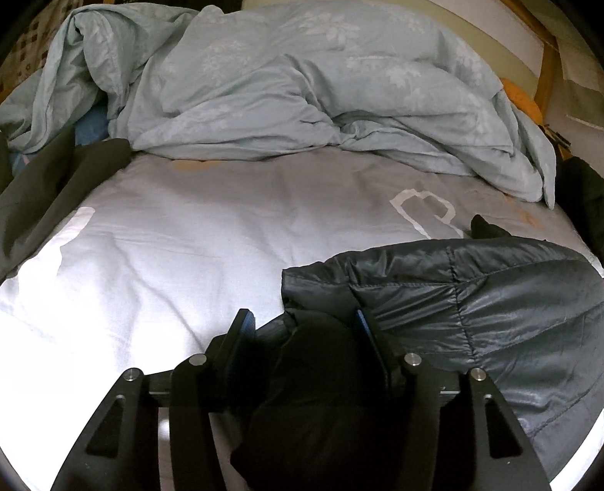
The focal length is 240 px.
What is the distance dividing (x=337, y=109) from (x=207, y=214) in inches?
10.13

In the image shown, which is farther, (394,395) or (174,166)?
(174,166)

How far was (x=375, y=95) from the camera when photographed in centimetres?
28.0

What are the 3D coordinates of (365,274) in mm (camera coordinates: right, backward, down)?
(32, -116, 15)

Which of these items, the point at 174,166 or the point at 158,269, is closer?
the point at 158,269

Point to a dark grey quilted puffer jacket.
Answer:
(474,300)

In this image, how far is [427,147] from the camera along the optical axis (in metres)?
0.319

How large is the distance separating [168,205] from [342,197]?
0.524 ft

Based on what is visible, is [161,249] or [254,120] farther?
[254,120]

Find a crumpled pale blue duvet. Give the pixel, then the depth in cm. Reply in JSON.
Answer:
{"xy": [301, 97], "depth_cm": 25.7}

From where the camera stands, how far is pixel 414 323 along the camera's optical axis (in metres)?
0.114

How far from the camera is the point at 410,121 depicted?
306mm

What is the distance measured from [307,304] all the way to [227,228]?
0.084 meters

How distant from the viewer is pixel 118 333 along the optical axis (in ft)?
0.314

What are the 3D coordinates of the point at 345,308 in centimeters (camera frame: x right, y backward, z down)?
(2.3, -11.9, 3.3)

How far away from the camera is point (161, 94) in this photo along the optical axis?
26.0cm

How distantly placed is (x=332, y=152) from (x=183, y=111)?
0.677 feet

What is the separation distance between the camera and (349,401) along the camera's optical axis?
0.242 feet

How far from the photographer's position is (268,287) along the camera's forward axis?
13.6 cm

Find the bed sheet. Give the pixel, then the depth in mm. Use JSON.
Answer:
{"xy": [167, 243], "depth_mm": 147}
